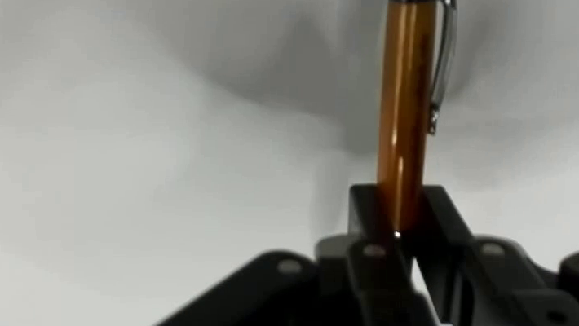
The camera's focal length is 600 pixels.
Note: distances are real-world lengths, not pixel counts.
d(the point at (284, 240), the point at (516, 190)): 86 millimeters.
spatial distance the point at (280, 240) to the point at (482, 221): 75 millimeters.
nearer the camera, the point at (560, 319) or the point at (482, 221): The point at (560, 319).
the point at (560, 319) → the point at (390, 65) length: 76 millimeters.
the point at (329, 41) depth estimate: 173 millimeters.
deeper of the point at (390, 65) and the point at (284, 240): The point at (284, 240).
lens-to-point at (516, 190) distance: 210 millimeters.
